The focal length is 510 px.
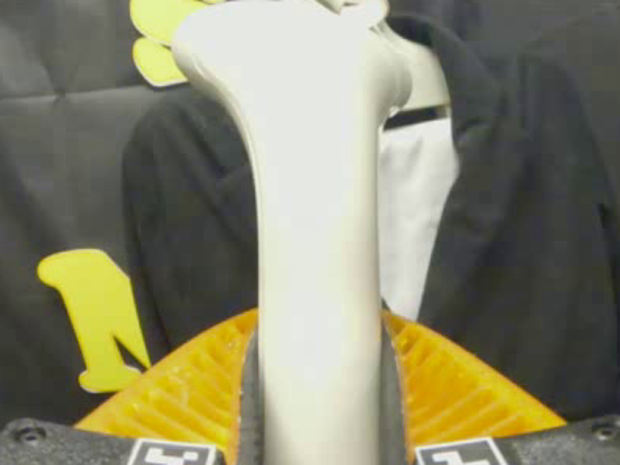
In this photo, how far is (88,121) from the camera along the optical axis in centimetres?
77.0

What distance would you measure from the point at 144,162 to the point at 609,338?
1.395 ft

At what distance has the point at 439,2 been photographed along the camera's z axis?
3.174ft

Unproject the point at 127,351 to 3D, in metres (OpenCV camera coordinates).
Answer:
(-0.307, 0.250, 0.809)

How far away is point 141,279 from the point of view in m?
0.398

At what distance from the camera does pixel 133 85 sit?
785 millimetres

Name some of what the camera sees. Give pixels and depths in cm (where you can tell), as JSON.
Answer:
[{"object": "dark jacket", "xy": [528, 229], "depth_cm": 37.3}, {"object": "garment steamer", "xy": [317, 276], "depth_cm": 12.3}, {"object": "white shirt", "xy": [417, 207], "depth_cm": 37.7}, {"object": "light hanger", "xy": [421, 80]}]

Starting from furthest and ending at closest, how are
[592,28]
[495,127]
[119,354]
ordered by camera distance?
[119,354]
[592,28]
[495,127]

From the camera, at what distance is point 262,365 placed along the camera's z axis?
117 mm

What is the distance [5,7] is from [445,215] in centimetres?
85.0

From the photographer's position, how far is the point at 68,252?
77.4 cm

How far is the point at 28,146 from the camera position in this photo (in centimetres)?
74.5

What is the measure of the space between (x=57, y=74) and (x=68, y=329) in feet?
1.643

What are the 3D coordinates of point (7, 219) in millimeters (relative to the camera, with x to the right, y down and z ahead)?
(-508, 8, 745)

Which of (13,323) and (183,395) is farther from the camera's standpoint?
(13,323)

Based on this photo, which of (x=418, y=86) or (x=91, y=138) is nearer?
(x=418, y=86)

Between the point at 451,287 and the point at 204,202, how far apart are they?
193mm

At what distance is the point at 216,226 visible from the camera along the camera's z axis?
14.27 inches
